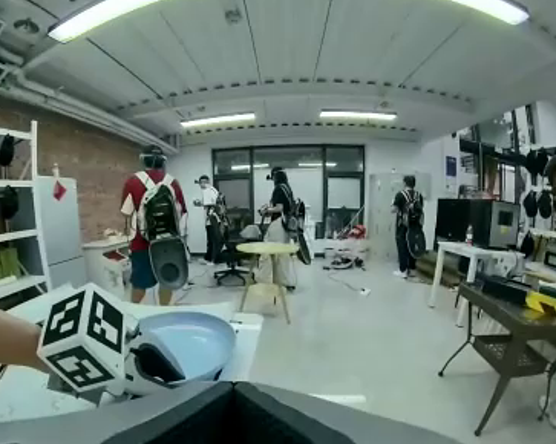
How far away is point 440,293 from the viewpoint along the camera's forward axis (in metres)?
2.971

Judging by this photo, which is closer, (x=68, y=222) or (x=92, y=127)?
(x=68, y=222)

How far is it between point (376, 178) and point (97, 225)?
5.179 meters

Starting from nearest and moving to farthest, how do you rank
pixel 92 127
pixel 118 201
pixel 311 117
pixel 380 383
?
pixel 380 383 → pixel 92 127 → pixel 118 201 → pixel 311 117

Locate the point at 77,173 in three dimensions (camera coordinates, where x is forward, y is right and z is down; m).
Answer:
(2.568, -2.743, -0.813)

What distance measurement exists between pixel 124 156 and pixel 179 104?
148.5 centimetres

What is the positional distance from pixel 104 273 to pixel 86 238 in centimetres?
75.2

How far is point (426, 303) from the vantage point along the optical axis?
263.7 cm

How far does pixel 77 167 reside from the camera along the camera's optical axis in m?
2.574

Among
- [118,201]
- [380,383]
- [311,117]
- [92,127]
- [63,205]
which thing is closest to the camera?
[380,383]

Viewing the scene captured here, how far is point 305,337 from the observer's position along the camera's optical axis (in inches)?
74.72

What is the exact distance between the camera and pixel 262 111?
4.327 meters

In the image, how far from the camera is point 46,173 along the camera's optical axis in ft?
6.674

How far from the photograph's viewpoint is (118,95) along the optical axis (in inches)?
114.26

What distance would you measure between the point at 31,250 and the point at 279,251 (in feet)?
7.585

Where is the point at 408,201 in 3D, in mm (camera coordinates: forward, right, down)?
(3622, 2059, -372)

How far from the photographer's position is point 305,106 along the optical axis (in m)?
4.166

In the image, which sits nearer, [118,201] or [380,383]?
[380,383]

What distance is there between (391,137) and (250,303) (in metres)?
4.790

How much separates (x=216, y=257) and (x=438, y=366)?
2.923 meters

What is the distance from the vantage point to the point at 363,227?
17.474 ft

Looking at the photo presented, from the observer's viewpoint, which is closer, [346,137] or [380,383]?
[380,383]

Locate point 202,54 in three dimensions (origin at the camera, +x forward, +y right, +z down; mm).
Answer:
(2433, -782, -2006)
